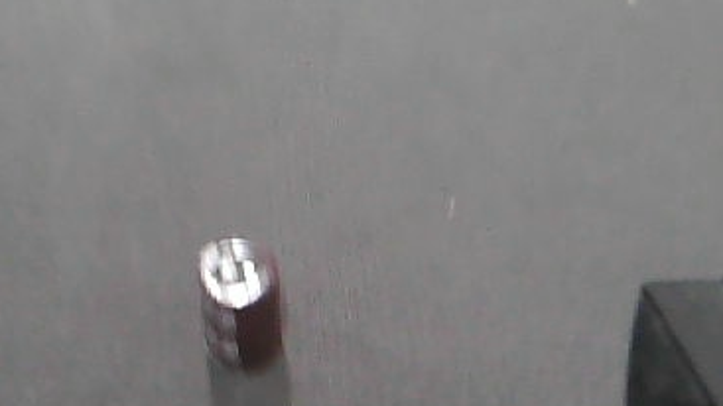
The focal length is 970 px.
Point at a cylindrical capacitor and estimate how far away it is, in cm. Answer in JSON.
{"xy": [239, 270], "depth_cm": 36.0}
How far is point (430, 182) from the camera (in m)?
0.465
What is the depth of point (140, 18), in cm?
59.1
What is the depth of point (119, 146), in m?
0.489
